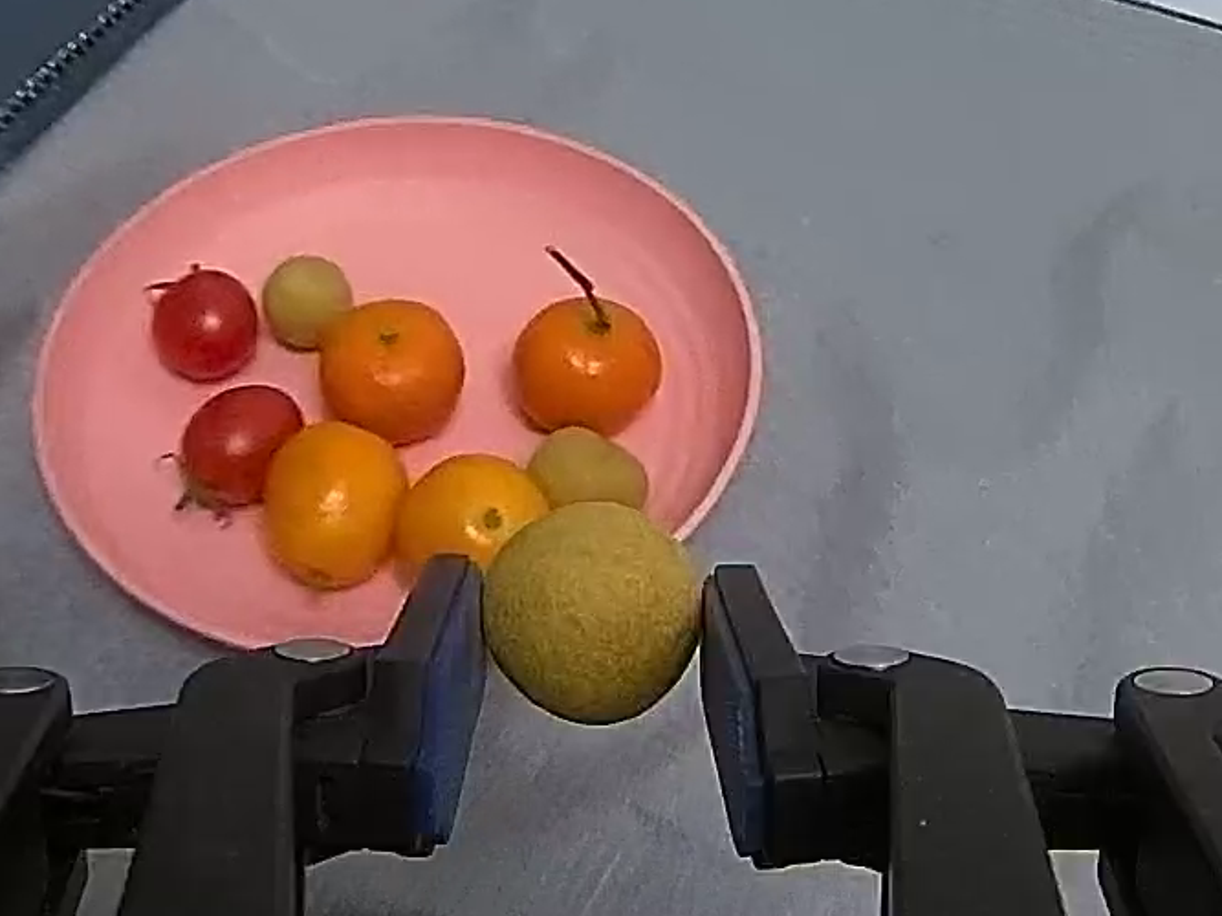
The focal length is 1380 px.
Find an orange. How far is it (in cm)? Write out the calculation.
Pixel: (338, 480)
Opposite edges: (307, 583), (353, 427)
Size in pixels = √((353 − 307)² + (583 − 427)²) = 163 px
Real size ≈ 4.0 cm
Distance = focal length × real size / size in pixels = 1380 × 4.0 / 163 = 33.9 cm
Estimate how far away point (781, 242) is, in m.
0.437
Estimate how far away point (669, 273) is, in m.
0.400
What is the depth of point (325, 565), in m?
0.325
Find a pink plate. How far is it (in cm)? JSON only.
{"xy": [449, 215], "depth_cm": 42.8}
